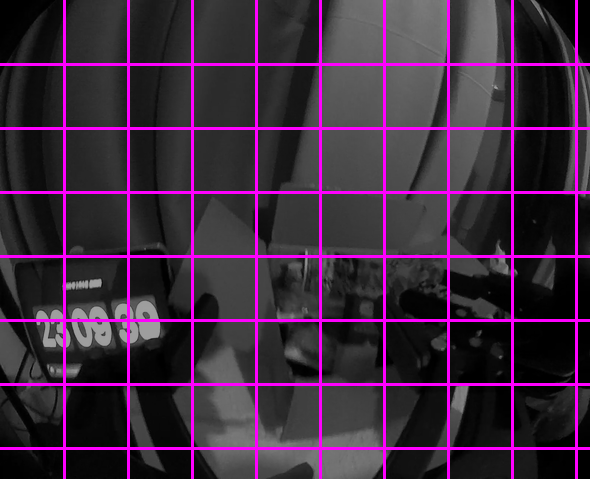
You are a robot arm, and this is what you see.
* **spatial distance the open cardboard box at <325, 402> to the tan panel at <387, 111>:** 351mm
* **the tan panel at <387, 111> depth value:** 255mm
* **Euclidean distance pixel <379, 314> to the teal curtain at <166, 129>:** 242mm
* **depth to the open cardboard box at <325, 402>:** 168mm
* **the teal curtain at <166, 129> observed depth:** 186mm
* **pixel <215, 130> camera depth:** 233mm
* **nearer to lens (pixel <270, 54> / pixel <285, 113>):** Pixel <270, 54>
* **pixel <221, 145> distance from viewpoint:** 255mm
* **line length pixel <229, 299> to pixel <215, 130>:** 188mm
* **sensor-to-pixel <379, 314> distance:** 105mm
